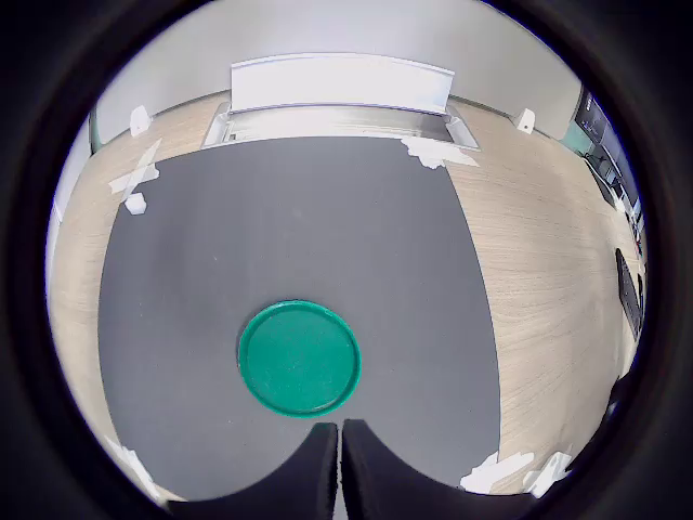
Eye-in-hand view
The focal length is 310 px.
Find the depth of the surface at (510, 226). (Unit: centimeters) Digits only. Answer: 28.6
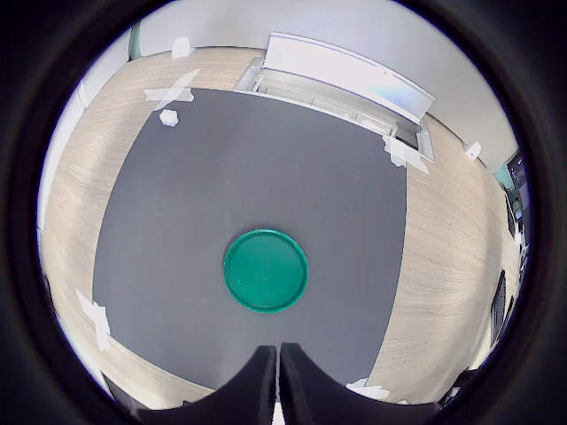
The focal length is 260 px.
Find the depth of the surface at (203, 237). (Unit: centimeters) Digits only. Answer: 25.6
